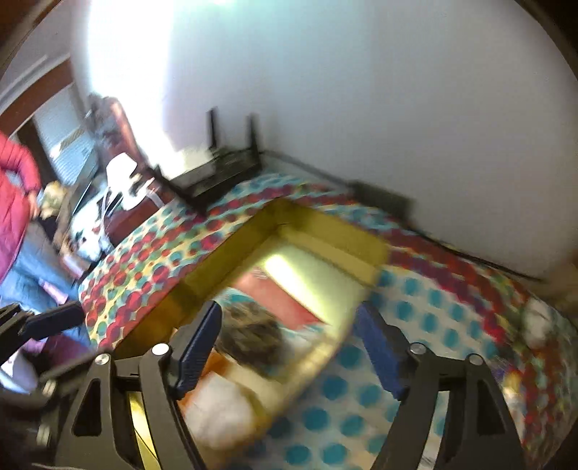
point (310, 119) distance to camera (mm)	299
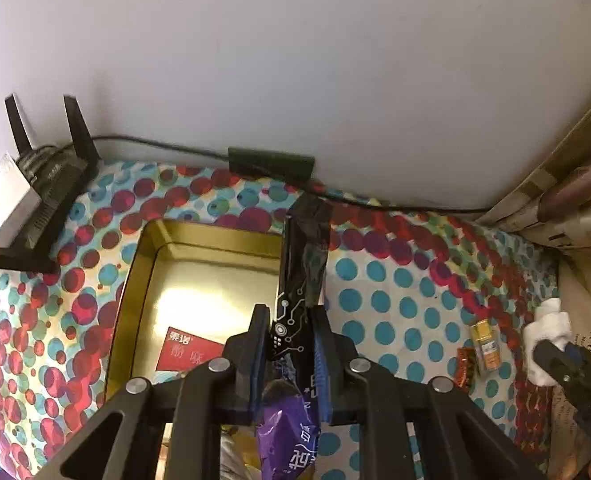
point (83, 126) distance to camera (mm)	208
